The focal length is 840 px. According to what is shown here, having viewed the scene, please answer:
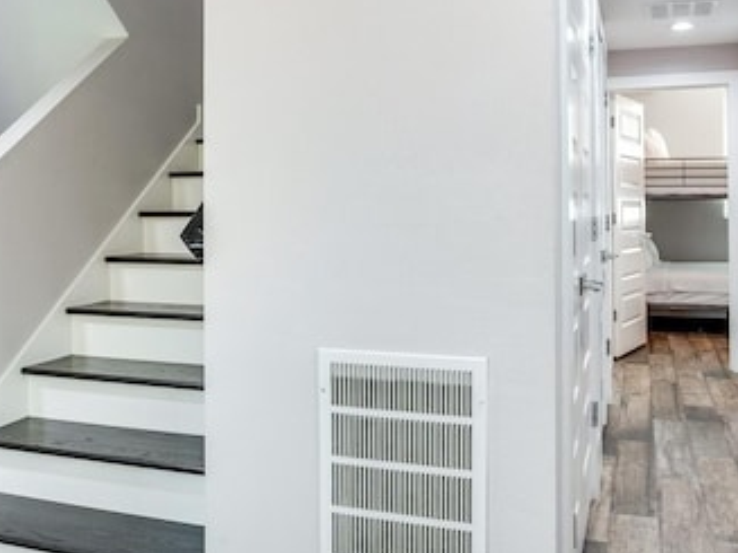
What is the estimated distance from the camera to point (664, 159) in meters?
8.34

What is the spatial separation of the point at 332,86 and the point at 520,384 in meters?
0.77

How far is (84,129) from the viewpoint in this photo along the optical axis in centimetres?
305

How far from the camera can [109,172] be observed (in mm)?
3219

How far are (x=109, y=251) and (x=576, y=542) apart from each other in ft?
6.43

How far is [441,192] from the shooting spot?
1.81 m

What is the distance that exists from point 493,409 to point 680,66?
4.79 metres

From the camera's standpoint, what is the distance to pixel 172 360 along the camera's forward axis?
9.39ft

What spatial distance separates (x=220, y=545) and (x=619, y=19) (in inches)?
162

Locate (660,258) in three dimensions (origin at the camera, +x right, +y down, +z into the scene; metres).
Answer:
(3.14, -0.21, 9.26)

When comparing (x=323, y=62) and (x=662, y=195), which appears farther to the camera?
(x=662, y=195)

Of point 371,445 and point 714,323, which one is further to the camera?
point 714,323

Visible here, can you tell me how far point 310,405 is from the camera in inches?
76.5

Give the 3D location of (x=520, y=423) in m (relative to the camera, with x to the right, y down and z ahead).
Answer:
(0.31, 0.30, 1.80)

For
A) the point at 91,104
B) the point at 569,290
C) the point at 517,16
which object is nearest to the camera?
the point at 517,16

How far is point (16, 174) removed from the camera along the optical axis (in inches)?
107

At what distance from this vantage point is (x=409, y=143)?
5.98ft

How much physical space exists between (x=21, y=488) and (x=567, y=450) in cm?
162

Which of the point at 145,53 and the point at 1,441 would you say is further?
the point at 145,53

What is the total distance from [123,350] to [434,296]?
1512mm

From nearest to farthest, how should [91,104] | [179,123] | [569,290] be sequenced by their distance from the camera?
[569,290] → [91,104] → [179,123]

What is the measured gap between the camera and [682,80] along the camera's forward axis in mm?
5841

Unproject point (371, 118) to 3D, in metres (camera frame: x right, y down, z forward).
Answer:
(0.00, -0.35, 1.85)
